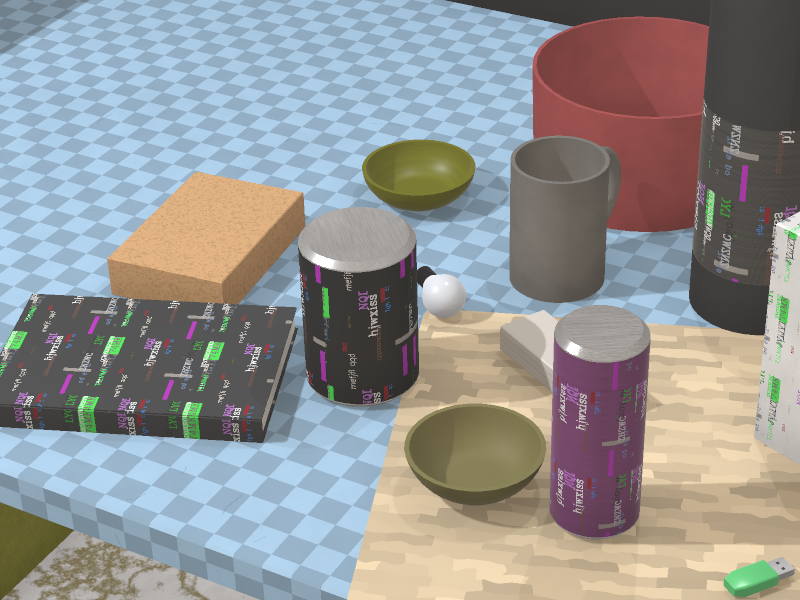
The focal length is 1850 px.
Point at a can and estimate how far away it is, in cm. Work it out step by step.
Location: (598, 420)
Edge pixels: (593, 538), (603, 305)
Apparent size = sqrt((603 - 593)^2 + (538 - 305)^2) = 233 px
Actual size: about 13.9 cm
Depth = focal length * actual size / apparent size = 1850 * 13.9 / 233 = 110.4 cm
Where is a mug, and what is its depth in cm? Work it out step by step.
Location: (560, 216)
Edge pixels: (564, 302), (565, 136)
Apparent size = sqrt((565 - 564)^2 + (302 - 136)^2) = 166 px
Actual size: about 11.5 cm
Depth = focal length * actual size / apparent size = 1850 * 11.5 / 166 = 128.2 cm
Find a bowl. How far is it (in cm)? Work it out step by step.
Location: (418, 174)
Edge pixels: (363, 175), (473, 175)
Apparent size = 473 - 363 = 110 px
Actual size: about 8.3 cm
Depth = focal length * actual size / apparent size = 1850 * 8.3 / 110 = 139.6 cm
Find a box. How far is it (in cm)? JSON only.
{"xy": [207, 242], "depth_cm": 130.1}
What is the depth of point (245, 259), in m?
1.286
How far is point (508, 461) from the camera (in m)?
1.128
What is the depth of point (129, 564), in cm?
225.6
